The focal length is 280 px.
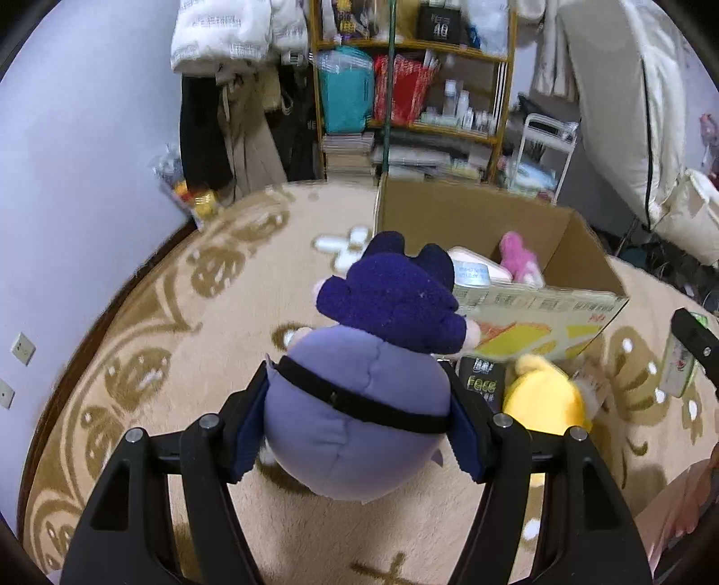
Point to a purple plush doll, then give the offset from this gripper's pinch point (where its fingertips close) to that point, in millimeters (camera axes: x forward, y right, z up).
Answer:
(360, 396), offset (-51, 2, 4)

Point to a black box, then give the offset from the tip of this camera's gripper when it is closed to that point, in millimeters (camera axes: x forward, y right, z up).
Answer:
(481,383), offset (83, 109, -42)

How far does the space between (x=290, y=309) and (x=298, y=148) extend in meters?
0.986

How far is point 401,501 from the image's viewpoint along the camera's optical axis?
17.1cm

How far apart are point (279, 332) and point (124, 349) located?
229 mm

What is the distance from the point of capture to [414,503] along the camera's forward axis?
0.169m

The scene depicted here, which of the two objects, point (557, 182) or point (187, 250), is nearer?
point (187, 250)

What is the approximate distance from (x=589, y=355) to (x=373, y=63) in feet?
3.267

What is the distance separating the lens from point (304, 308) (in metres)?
0.293

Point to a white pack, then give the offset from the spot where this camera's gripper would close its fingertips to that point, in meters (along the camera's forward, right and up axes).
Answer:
[472,270], offset (0.056, 0.084, 0.051)

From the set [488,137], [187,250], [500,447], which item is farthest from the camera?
[488,137]

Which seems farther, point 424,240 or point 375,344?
point 424,240

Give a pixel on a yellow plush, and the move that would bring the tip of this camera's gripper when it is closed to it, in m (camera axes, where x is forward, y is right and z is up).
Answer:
(546, 396), offset (0.040, 0.152, -0.047)

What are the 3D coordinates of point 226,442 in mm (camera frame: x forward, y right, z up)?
(66, -38, -43)

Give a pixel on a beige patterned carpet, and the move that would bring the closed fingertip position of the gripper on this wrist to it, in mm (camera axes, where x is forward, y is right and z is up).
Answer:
(180, 315), offset (176, -226, 6)

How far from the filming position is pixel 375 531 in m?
0.154

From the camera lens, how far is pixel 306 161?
105.7 cm

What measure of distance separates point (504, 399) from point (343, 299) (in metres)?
0.188

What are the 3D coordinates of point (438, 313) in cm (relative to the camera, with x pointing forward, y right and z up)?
(9.4, 2.9, -0.7)

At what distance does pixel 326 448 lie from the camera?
7.6cm

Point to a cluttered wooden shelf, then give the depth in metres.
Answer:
(405, 90), 0.752 metres

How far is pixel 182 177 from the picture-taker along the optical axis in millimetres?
838

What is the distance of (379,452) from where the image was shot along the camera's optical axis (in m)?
0.077
